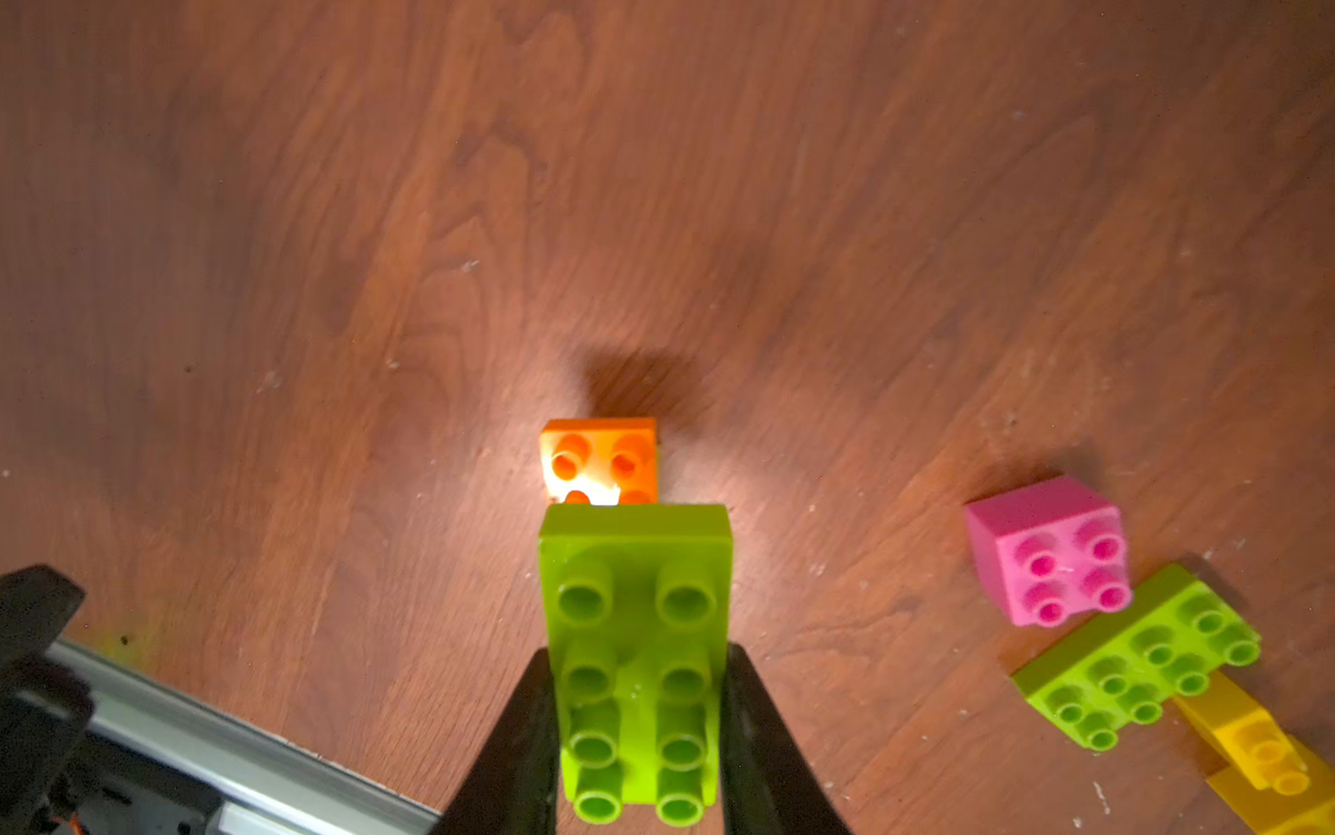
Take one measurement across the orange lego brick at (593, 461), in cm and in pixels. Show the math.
Real size ≈ 3.1 cm
Opposite edges: (542, 463), (656, 460)
Size in pixels = √((656 - 542)² + (463 - 460)²) = 114 px
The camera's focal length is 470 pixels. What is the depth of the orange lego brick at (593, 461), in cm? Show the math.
Distance = focal length · real size / size in pixels = 470 · 3.1 / 114 = 12.8 cm
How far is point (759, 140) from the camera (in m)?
0.129
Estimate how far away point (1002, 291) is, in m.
0.136
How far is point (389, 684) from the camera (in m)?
0.201
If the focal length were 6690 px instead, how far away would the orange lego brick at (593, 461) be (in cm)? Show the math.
Distance = focal length · real size / size in pixels = 6690 · 3.1 / 114 = 181.9 cm
